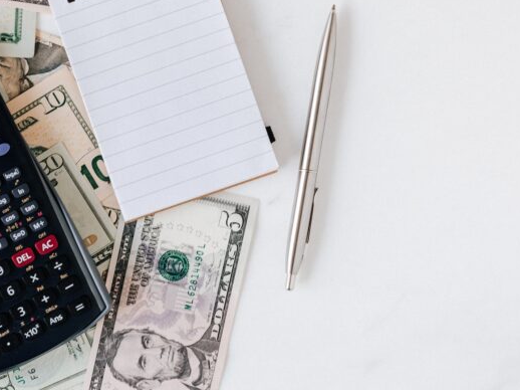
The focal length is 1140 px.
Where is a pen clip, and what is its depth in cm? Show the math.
Position in the image: (311, 215)
Opposite edges: (306, 243), (316, 187)
Apparent size = sqrt((316 - 306)^2 + (243 - 187)^2) = 57 px
Actual size ≈ 2.9 cm
Distance = focal length * actual size / apparent size = 1140 * 2.9 / 57 = 58.0 cm
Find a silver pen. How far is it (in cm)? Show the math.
Position in the image: (312, 152)
Opposite edges: (290, 288), (332, 5)
Apparent size = sqrt((332 - 290)^2 + (288 - 5)^2) = 286 px
Actual size ≈ 14.5 cm
Distance = focal length * actual size / apparent size = 1140 * 14.5 / 286 = 57.8 cm
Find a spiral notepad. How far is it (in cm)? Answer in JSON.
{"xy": [162, 75], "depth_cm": 57.8}
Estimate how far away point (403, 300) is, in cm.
59.6
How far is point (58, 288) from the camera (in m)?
0.564
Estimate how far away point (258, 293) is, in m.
0.593
